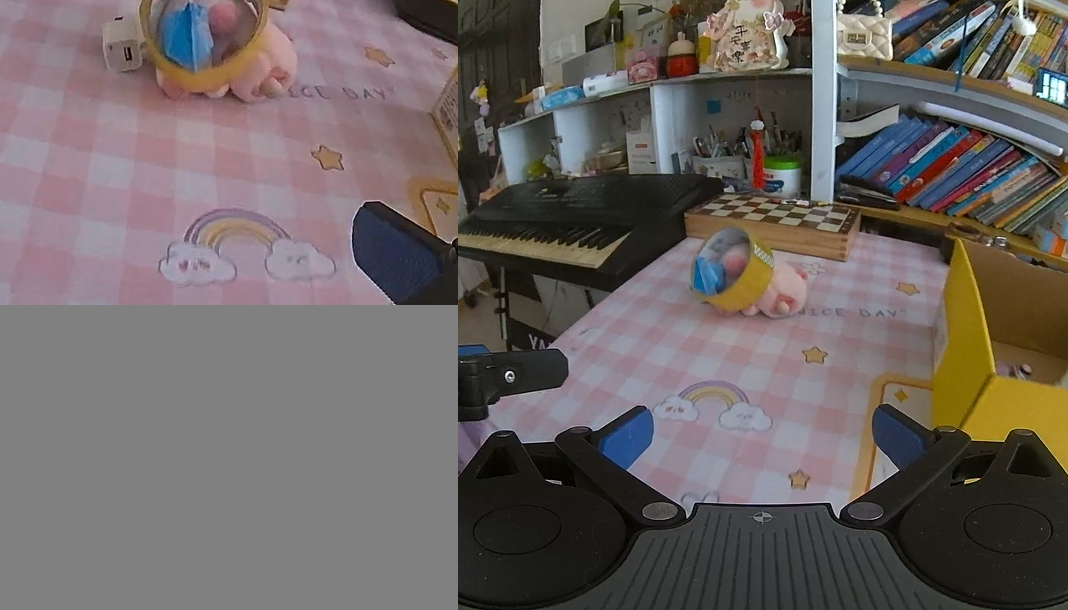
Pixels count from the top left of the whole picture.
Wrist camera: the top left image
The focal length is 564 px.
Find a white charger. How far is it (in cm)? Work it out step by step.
Location: (124, 47)
Edges: (118, 16), (124, 71)
Size in the image = √((124 − 118)² + (71 − 16)²) = 55 px
Real size ≈ 4.2 cm
Depth = focal length × real size ÷ size in the image = 564 × 4.2 ÷ 55 = 43.1 cm
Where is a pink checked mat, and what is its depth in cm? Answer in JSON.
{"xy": [55, 145], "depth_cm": 33.5}
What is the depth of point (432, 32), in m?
0.629
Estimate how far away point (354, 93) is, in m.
0.473
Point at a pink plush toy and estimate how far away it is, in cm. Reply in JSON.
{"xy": [258, 66], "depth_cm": 38.8}
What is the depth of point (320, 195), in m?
0.354
